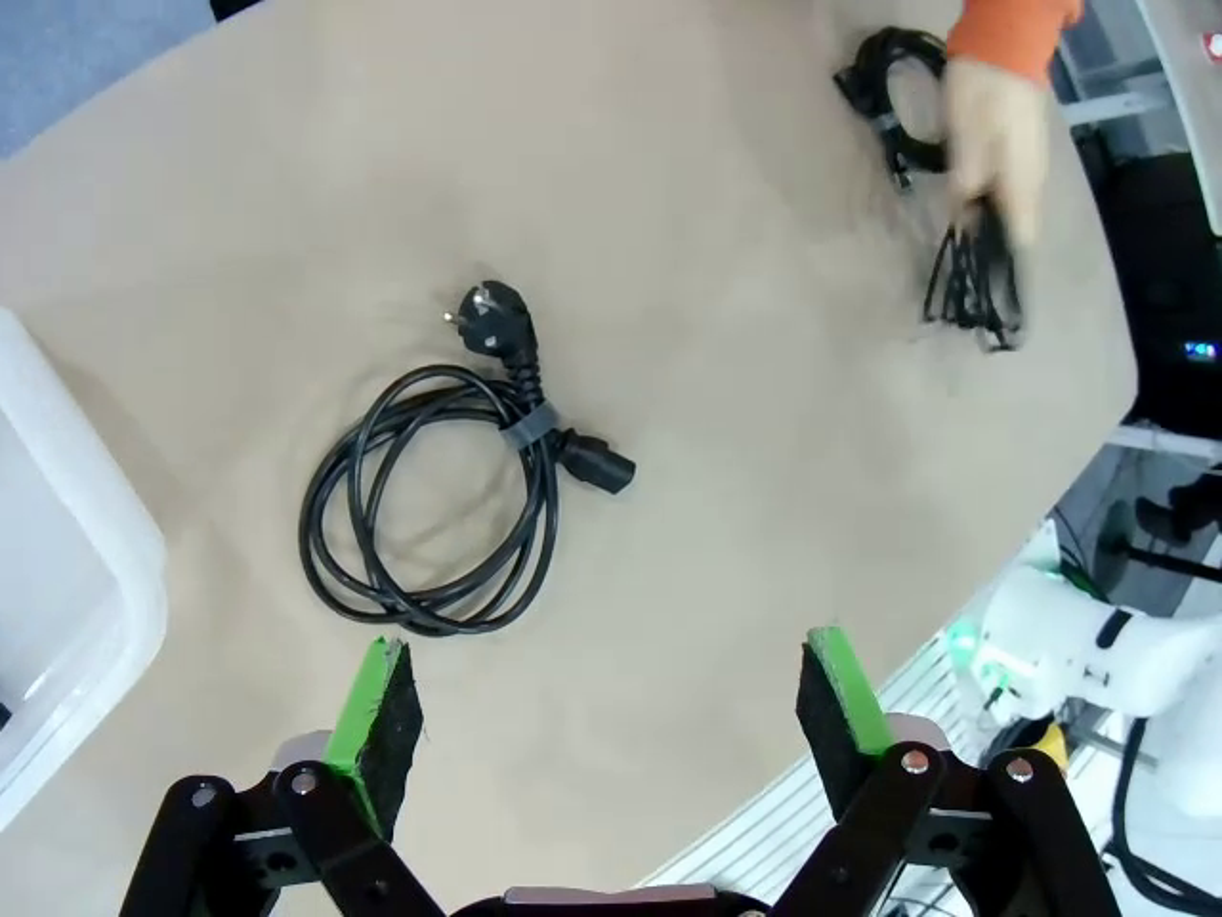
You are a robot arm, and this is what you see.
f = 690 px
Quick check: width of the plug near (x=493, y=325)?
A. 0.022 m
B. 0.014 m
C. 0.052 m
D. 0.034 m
D
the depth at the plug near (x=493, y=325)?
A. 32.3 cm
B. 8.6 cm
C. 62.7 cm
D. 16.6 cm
A
